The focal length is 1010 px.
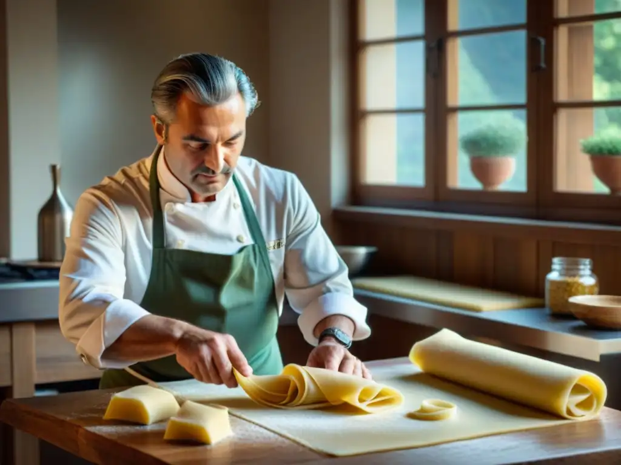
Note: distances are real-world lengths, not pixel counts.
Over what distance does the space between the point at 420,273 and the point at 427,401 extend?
1.94 meters

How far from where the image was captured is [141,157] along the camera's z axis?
13.3 ft

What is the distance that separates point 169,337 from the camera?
1.96m

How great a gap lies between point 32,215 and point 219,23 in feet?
3.73

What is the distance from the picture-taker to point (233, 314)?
2.40 metres

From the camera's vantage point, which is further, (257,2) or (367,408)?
(257,2)

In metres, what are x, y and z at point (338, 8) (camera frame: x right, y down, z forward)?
(0.11, -0.89, 4.02)

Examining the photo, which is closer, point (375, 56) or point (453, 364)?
point (453, 364)

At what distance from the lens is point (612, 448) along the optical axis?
5.32ft

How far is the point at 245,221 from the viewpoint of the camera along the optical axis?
8.07ft

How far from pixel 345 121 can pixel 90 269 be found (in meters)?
2.11

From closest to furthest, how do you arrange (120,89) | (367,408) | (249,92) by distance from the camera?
(367,408)
(249,92)
(120,89)

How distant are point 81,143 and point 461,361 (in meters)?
2.35

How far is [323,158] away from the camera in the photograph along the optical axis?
4.09 m

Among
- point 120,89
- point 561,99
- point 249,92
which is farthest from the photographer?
point 120,89

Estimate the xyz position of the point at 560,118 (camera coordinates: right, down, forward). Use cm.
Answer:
(82, -37, 329)

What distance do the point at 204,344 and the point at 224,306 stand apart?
19.2 inches

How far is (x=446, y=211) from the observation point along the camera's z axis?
3727 millimetres

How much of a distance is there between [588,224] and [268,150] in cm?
167

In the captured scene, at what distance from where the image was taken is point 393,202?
3.96 m

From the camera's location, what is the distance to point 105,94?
13.1ft

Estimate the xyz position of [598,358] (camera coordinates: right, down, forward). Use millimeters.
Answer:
(720, 314, 2521)

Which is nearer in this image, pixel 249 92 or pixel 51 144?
pixel 249 92
